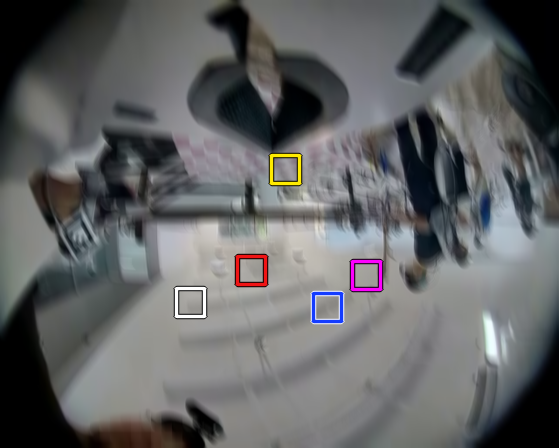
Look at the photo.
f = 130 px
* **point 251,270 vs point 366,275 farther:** Point 251,270.
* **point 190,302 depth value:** 3.81 metres.
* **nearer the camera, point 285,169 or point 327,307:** Point 285,169.
